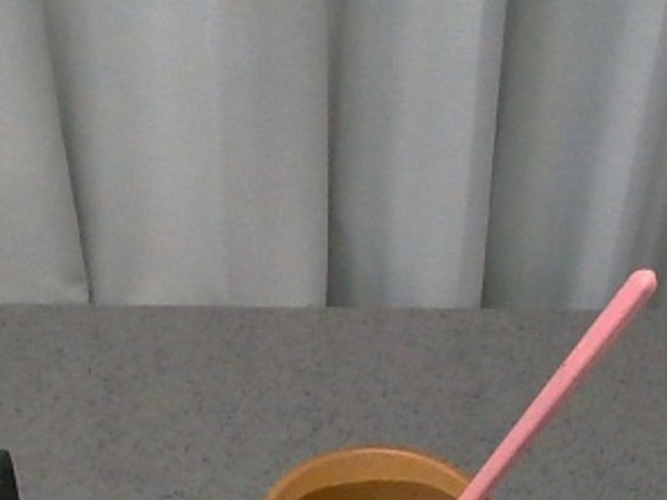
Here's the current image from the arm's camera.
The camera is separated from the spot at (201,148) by 584 millimeters.
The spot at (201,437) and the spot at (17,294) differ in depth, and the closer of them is the spot at (201,437).
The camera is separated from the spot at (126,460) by 502 millimeters.
